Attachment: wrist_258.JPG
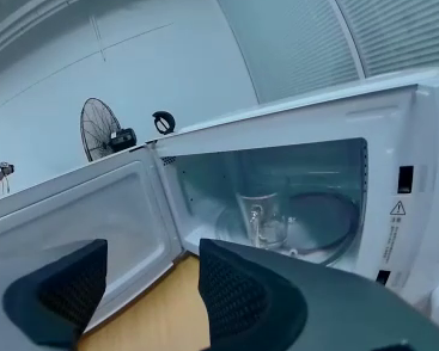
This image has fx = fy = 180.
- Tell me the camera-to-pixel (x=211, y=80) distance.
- 1.67 m
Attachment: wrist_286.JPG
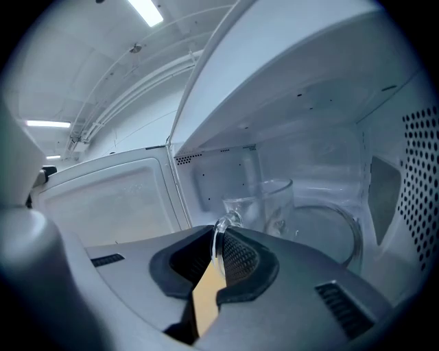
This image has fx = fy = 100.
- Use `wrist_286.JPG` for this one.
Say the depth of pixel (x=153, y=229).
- 0.18 m
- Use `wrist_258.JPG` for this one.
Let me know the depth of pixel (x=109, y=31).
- 1.35 m
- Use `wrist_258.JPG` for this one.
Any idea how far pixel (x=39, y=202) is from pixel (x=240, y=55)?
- 1.94 m
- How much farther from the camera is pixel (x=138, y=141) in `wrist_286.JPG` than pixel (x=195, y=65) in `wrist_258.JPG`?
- 0.39 m
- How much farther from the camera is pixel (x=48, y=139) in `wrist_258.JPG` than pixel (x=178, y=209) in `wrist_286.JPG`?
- 1.22 m
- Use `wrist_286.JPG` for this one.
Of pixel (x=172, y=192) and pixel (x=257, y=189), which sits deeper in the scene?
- pixel (x=257, y=189)
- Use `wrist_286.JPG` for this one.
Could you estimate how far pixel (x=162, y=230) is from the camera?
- 0.19 m
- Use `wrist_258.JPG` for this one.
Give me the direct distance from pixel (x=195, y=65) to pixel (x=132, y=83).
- 0.69 m
